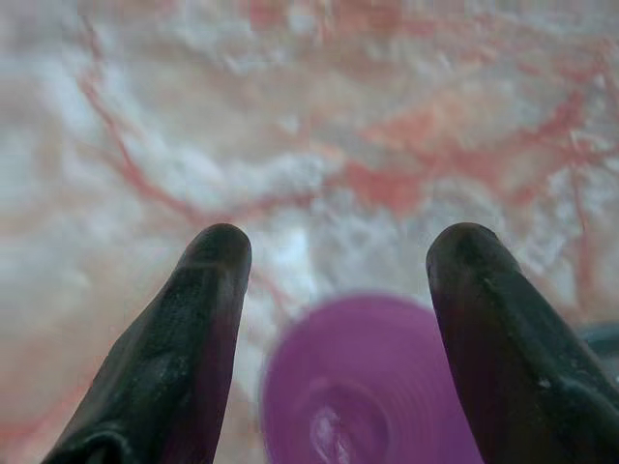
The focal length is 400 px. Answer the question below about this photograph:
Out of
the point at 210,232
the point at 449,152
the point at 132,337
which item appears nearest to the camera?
the point at 132,337

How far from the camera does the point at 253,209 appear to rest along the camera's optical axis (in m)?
0.25

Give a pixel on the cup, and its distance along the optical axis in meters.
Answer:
(372, 388), 0.195 meters

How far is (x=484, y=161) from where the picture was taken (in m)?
0.31

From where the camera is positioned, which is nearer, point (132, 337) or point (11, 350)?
point (132, 337)

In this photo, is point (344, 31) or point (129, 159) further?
point (344, 31)

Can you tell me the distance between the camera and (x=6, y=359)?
0.607ft

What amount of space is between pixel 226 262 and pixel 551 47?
45.2 cm

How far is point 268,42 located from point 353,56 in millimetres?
78

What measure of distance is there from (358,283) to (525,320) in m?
0.17

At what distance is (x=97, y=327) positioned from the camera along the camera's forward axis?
196 millimetres

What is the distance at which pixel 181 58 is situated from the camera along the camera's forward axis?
328 mm

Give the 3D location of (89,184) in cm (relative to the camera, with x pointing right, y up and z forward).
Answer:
(-13.8, 2.9, 24.0)

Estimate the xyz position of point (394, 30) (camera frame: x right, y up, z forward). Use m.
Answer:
(0.080, 0.200, 0.389)

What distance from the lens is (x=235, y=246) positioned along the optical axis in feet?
0.30

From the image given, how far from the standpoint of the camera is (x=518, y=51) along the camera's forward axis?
0.39 metres

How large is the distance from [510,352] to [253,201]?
0.663 feet

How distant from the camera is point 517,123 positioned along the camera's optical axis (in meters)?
0.34
